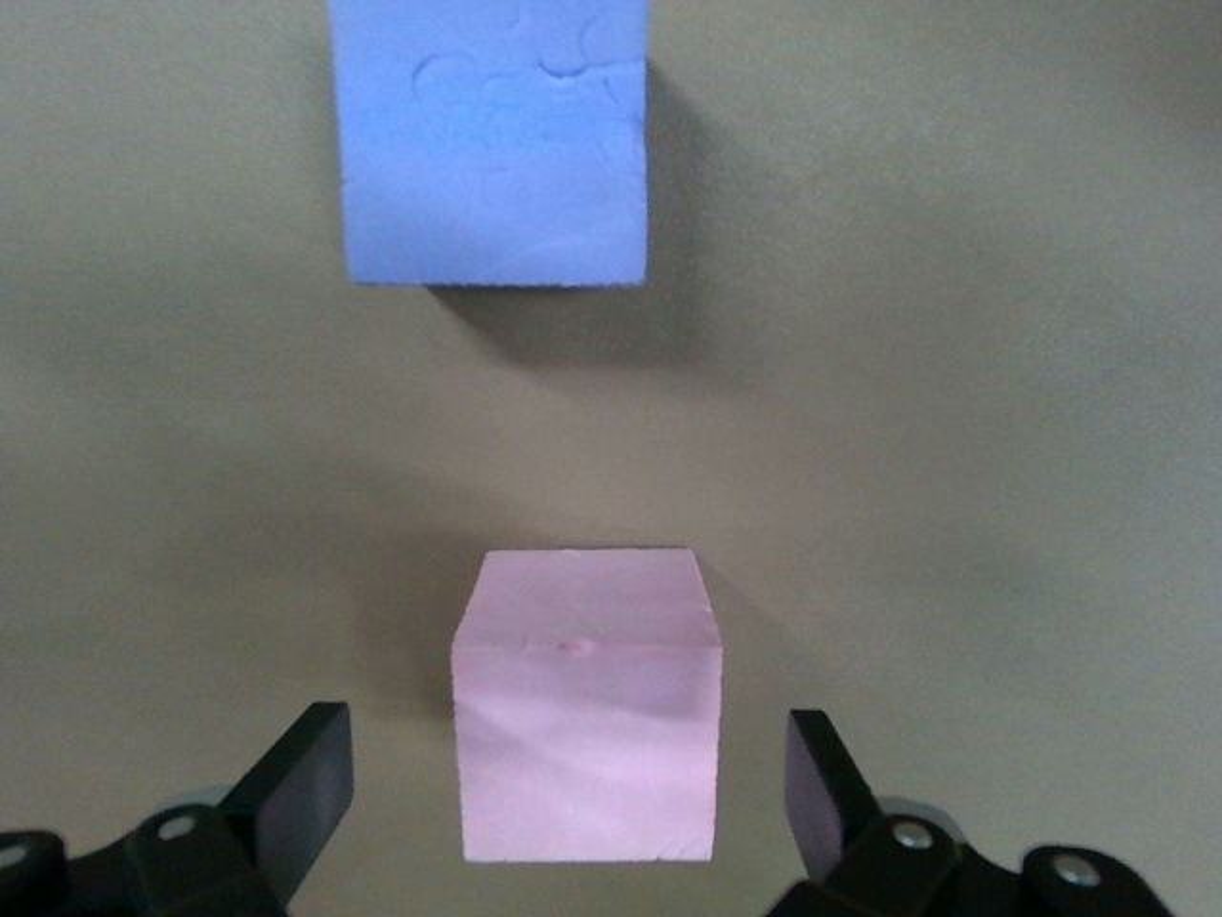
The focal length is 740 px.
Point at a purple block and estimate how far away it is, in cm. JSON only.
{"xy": [587, 746], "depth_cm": 16.1}
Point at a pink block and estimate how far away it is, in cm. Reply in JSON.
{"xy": [589, 703], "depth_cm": 15.8}
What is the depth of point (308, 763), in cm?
12.9
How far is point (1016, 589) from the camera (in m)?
0.23
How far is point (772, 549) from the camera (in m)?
0.22
